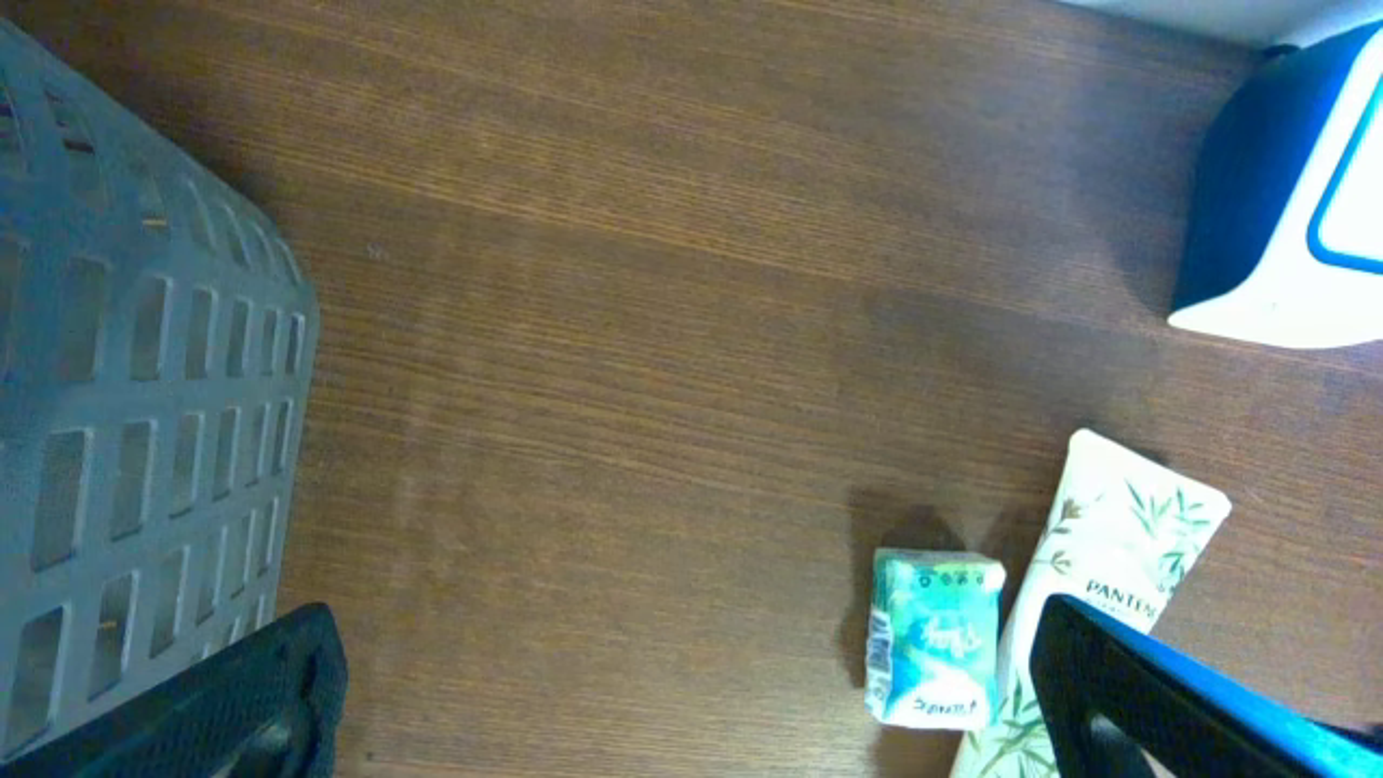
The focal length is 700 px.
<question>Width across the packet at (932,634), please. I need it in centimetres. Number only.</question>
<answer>5.3</answer>
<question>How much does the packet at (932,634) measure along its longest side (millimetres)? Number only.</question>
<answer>77</answer>
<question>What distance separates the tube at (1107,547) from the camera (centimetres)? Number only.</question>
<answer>31.0</answer>
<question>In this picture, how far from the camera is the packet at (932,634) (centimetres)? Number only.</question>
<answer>29.8</answer>
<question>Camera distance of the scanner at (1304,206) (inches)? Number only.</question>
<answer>10.7</answer>
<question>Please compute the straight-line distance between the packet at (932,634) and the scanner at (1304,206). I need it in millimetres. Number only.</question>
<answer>225</answer>
